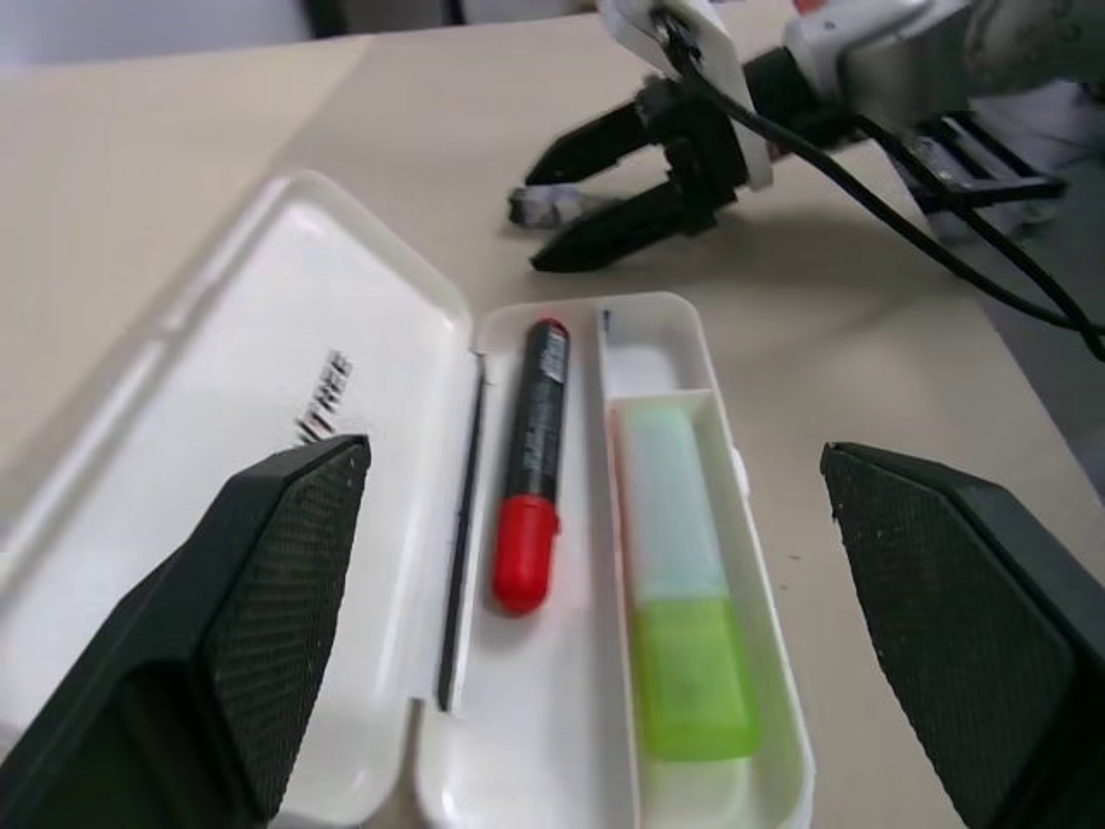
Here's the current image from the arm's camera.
Input: What width must the gripper clear to close on the pale green marker at (696, 707) (inches)? Tell me briefly.
Output: Best guess: 1.0 inches.
Input: Can you see whether the pale green marker at (696, 707) or the red marker at (527, 518) is farther from the camera? Tell me briefly.
Output: The red marker is the farther one.
Input: Estimate the red marker at (527, 518)'s real width, not how big it looks in the image. (in inches) Tell me briefly.
Output: About 0.6 inches across.
